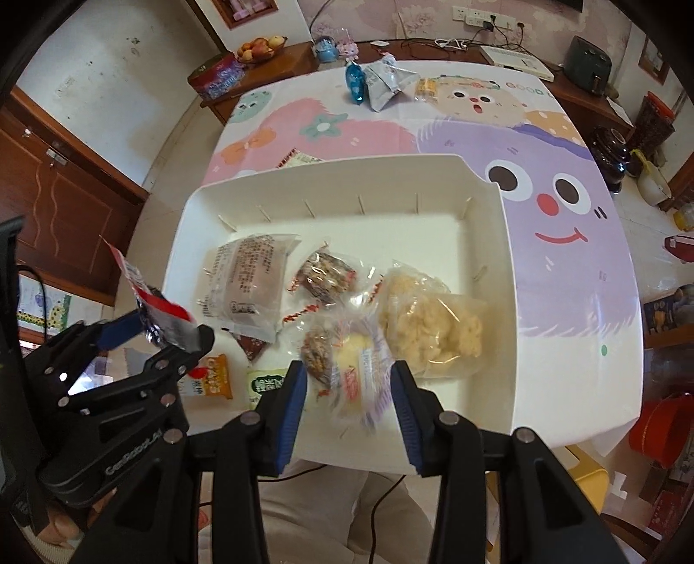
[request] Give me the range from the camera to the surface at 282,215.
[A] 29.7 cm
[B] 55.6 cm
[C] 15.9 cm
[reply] [A] 29.7 cm
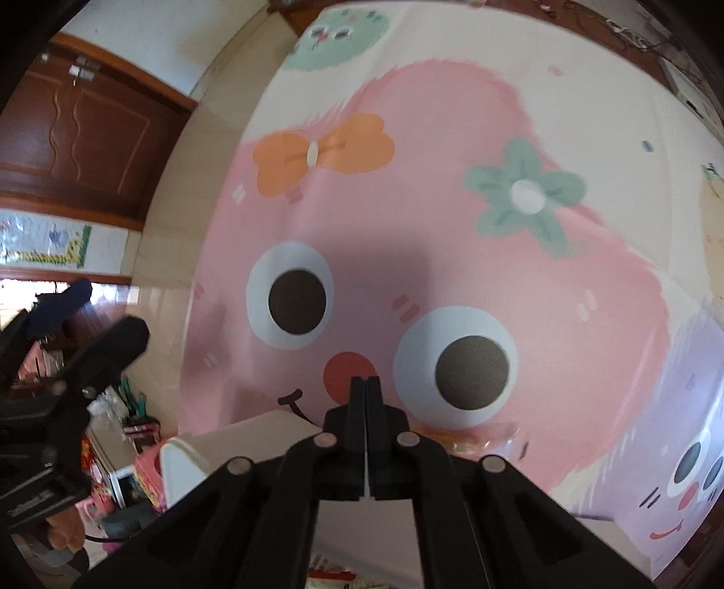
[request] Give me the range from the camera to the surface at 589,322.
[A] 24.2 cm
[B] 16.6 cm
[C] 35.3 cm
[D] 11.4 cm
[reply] [D] 11.4 cm
